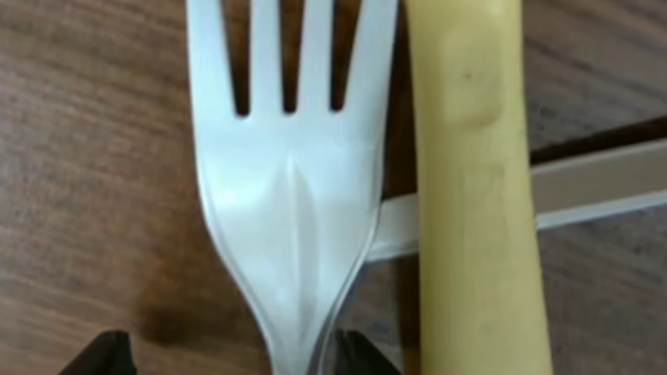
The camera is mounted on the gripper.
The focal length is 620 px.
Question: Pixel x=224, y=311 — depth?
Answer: 10.3 cm

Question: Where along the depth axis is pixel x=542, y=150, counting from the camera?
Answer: 9.6 cm

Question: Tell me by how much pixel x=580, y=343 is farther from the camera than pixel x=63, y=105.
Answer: 3.2 cm

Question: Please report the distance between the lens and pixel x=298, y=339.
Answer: 9.8 cm

